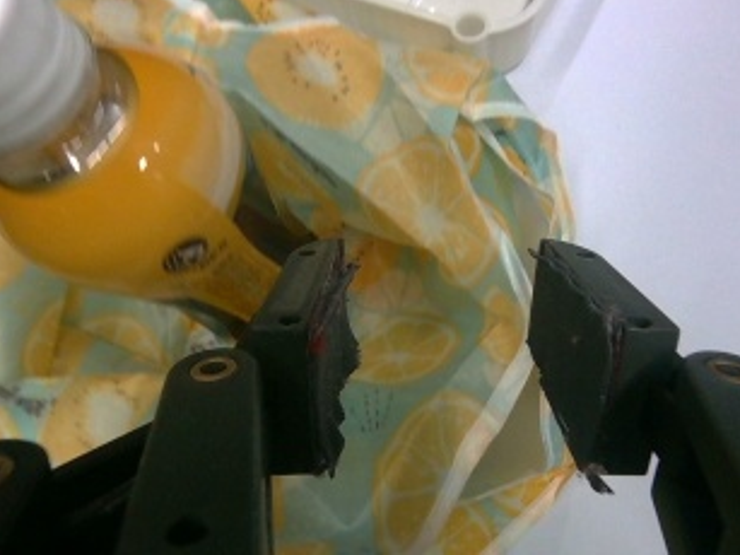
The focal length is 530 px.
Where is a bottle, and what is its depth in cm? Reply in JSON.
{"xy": [100, 131], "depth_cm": 10.0}
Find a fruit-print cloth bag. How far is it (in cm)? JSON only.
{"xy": [406, 150], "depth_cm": 17.4}
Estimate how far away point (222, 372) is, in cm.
7.1
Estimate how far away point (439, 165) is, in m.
0.170
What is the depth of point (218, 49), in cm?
18.5
